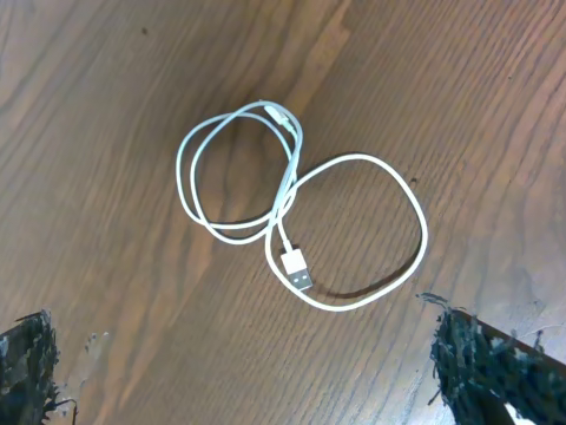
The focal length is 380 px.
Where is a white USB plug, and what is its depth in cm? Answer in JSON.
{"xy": [296, 270], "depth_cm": 25.7}
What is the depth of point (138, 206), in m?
0.305
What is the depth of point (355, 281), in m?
0.244
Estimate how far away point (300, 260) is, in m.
0.257
